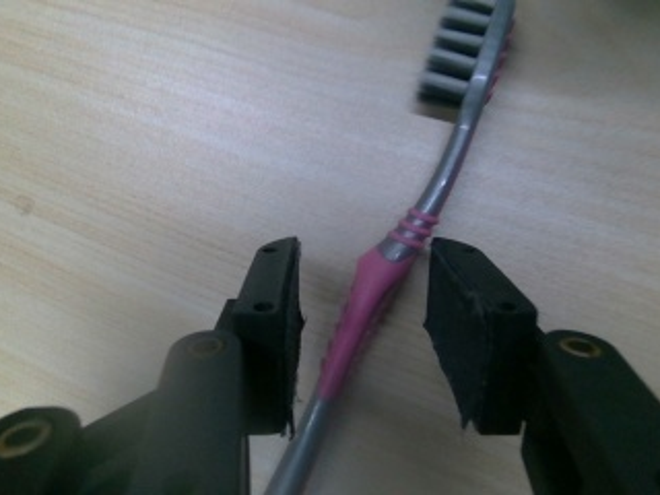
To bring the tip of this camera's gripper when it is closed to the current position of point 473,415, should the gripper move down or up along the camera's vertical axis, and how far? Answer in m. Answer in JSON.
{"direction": "down", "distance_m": 0.022}

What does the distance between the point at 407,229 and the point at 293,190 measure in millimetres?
34

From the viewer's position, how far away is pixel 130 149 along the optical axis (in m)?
0.129

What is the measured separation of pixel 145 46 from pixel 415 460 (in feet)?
0.454

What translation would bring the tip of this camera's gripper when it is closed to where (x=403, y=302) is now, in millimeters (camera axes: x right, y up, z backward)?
(12, -8, -7)

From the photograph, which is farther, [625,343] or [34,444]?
[625,343]

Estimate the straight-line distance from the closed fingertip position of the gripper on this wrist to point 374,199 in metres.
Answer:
0.021

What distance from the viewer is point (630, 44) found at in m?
0.113

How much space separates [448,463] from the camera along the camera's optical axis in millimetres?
117

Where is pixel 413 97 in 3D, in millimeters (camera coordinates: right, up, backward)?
(22, 40, -120)

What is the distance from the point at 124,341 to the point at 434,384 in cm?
8.8

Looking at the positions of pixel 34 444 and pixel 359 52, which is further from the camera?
pixel 359 52

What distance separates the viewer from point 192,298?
126 millimetres

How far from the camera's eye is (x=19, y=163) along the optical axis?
0.133m

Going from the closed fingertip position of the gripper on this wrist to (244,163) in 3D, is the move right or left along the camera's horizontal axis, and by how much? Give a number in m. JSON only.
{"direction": "left", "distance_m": 0.031}

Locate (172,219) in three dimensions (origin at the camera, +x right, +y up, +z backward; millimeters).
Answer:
(-45, 8, -127)

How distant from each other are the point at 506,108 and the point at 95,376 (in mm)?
136

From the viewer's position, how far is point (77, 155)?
0.430 feet

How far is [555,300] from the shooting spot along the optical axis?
4.51 inches

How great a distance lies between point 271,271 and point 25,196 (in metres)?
0.097

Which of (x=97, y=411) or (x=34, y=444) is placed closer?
(x=34, y=444)

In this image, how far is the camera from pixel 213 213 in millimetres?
126

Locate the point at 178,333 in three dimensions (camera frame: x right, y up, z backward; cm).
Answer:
(-4.3, -2.4, -12.6)

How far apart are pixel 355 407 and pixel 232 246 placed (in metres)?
0.055

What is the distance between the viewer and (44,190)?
0.132 metres
